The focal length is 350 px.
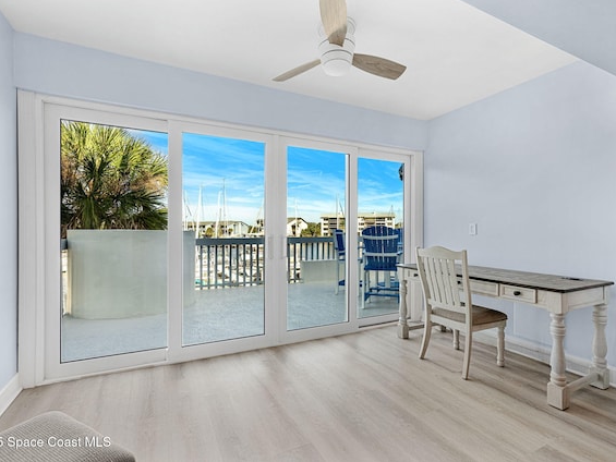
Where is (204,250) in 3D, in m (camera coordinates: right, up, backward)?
(-0.94, -0.17, -3.20)

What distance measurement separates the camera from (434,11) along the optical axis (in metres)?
2.14

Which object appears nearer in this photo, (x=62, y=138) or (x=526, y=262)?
(x=62, y=138)

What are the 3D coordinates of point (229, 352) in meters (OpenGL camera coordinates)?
(-0.72, -1.11, -3.21)

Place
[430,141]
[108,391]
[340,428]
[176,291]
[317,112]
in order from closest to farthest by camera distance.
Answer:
1. [340,428]
2. [108,391]
3. [176,291]
4. [317,112]
5. [430,141]

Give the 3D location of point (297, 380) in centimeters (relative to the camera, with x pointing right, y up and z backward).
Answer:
(-8, -114, -266)

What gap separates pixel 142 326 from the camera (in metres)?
2.96

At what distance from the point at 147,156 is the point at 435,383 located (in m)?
2.93

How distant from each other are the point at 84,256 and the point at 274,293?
163 centimetres

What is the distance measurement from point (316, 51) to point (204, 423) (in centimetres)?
267

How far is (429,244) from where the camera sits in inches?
166

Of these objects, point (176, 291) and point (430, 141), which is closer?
point (176, 291)

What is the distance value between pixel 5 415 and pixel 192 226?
172cm

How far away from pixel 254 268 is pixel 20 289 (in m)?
1.77

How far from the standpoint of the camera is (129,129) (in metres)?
2.89

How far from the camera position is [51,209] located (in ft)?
8.58

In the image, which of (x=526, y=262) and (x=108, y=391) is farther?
(x=526, y=262)

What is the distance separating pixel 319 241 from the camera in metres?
3.75

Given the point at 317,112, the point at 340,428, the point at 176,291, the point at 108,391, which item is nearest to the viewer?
the point at 340,428

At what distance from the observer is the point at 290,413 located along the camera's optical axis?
86.4 inches

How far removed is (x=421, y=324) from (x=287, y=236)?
5.83 feet

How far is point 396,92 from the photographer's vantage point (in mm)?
3393

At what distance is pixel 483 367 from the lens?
2892 millimetres
